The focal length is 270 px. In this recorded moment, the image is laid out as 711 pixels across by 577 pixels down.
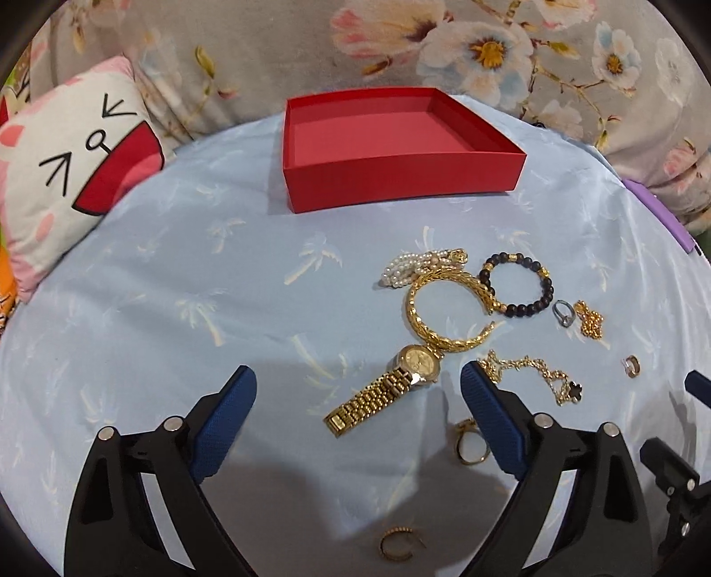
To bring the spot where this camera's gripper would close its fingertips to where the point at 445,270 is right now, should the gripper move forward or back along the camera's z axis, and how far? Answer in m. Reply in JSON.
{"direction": "forward", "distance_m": 0.046}

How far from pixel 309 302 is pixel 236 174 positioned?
221 mm

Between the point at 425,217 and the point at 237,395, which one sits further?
the point at 425,217

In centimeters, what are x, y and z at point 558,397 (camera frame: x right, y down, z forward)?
(11.6, 6.2, 11.5)

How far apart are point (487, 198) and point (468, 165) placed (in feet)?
0.168

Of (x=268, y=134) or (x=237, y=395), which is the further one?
(x=268, y=134)

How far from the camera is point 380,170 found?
216mm

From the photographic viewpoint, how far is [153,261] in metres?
0.200

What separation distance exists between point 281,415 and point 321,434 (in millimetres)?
22

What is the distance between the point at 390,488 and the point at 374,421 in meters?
0.034

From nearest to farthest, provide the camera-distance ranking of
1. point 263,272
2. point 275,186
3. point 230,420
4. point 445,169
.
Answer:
point 230,420, point 263,272, point 445,169, point 275,186

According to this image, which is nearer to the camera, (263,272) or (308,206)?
(263,272)

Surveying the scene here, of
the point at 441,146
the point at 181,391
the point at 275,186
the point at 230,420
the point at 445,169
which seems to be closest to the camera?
the point at 230,420

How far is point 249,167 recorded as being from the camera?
294mm

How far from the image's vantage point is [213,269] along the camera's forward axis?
0.620 ft

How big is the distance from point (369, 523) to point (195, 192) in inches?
13.51

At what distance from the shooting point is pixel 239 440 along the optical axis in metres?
0.109

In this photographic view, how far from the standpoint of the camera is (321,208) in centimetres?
23.7

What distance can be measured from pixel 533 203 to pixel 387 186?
175 millimetres

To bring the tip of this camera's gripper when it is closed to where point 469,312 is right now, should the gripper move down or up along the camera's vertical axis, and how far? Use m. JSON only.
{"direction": "up", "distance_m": 0.020}

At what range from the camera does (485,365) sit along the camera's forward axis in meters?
0.134

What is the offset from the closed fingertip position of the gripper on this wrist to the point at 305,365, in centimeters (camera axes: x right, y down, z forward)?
(-2.6, 0.6, 0.8)

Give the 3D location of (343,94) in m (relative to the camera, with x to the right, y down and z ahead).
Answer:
(-0.019, -0.299, 0.343)

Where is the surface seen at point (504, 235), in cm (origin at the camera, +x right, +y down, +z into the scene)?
(13.1, -4.7, 21.3)

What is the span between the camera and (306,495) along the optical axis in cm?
9.3

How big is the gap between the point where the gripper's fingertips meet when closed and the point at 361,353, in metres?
0.012

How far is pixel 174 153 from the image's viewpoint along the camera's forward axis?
0.384 meters
